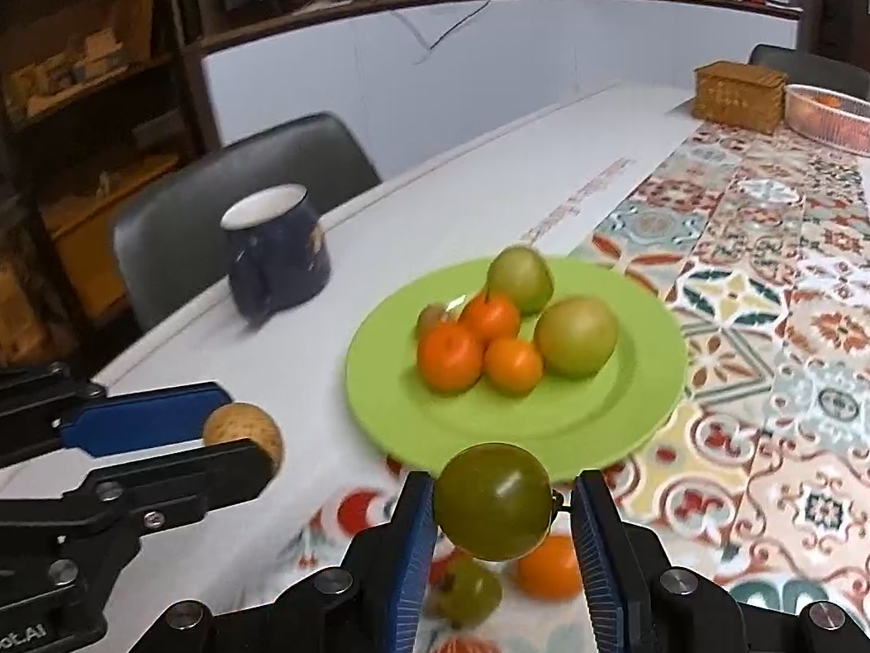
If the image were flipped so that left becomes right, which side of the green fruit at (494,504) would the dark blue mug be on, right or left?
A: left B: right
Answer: B
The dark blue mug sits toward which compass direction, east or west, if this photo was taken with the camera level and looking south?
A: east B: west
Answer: A
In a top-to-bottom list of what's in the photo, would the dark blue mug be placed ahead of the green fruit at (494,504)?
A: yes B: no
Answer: A
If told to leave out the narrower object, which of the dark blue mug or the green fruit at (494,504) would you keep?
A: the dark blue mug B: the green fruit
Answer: A
